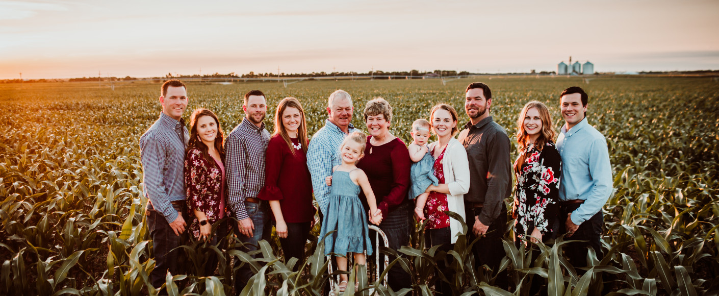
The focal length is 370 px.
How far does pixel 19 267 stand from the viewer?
2836 millimetres

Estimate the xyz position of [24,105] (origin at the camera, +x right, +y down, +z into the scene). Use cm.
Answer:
(-2045, -257, 2258)

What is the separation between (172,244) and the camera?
3.11 m

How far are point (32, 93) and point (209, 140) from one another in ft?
160

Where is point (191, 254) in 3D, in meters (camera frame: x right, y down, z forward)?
(-1.41, 0.89, 3.12)

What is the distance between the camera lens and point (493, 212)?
9.89 feet

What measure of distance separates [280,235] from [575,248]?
2.45m

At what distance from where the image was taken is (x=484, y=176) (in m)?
3.09

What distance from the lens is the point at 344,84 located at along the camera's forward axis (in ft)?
175

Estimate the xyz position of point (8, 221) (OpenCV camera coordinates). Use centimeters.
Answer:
(-382, 80, 403)

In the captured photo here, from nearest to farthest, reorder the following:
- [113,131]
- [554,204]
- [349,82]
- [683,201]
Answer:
1. [554,204]
2. [683,201]
3. [113,131]
4. [349,82]

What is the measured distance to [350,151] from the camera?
2799 millimetres

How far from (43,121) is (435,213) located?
1866cm

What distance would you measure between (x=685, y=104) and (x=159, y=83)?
69.6 metres

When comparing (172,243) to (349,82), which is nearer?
(172,243)

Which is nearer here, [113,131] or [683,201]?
[683,201]

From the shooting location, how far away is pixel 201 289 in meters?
3.12

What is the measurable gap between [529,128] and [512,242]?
2.99 ft

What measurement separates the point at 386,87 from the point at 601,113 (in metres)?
28.1

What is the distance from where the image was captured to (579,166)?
297 centimetres

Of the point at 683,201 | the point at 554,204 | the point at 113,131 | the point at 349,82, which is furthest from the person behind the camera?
the point at 349,82

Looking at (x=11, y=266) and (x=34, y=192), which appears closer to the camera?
(x=11, y=266)

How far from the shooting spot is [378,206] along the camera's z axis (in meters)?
2.92
